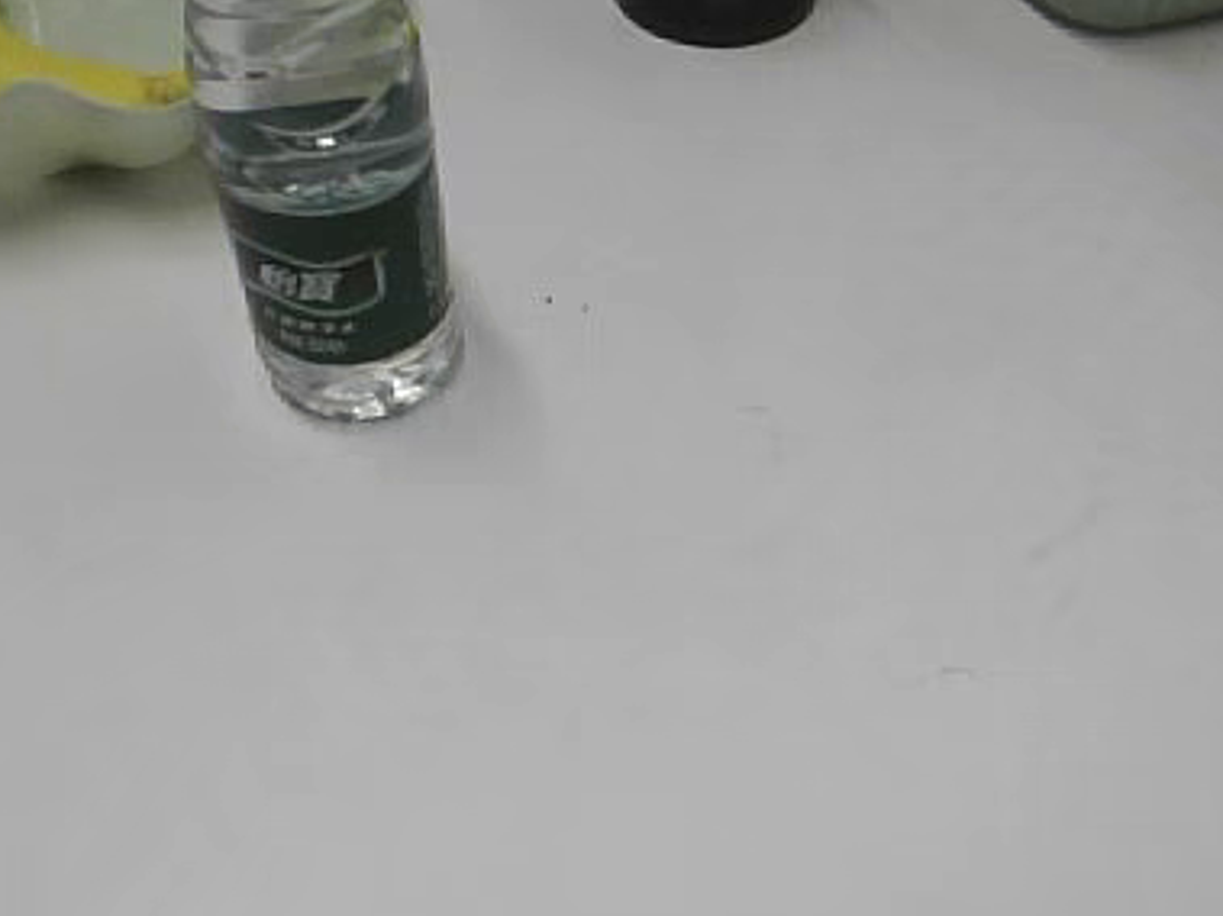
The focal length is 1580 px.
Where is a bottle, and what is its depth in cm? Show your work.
Location: (308, 69)
Edges: (213, 179), (430, 147)
Apparent span = sqrt((430 - 213)^2 + (179 - 147)^2) = 219 px
Real span: about 5.5 cm
Distance from the camera = focal length * real span / apparent span = 1580 * 5.5 / 219 = 39.7 cm
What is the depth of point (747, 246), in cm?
51.4
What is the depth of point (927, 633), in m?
0.424
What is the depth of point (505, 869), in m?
0.379
